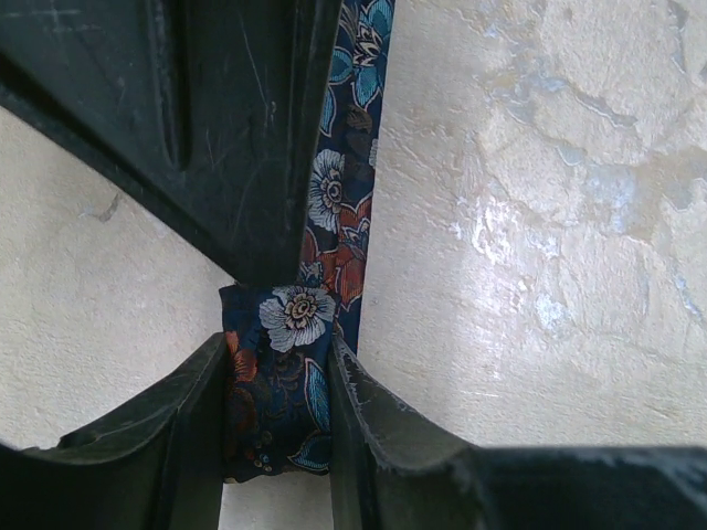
What's the distance from the claw tips to the navy fabric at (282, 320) (inches)?
About 0.7 inches straight-line.
